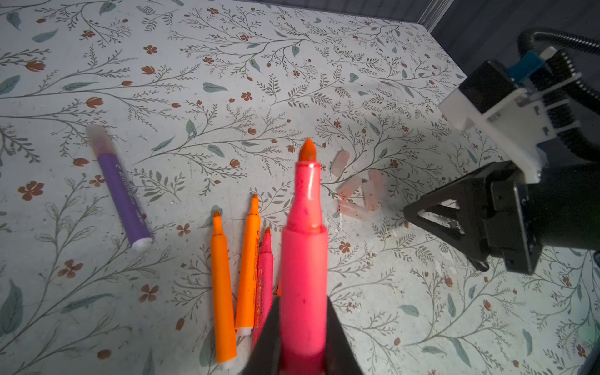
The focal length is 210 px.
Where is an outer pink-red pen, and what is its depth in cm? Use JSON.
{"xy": [303, 307], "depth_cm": 5.9}
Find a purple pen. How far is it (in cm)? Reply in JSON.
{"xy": [136, 229], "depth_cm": 17.9}
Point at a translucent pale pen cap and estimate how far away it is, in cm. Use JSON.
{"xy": [101, 142], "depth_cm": 20.5}
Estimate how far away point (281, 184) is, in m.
0.253
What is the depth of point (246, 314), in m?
0.175
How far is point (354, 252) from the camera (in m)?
0.242
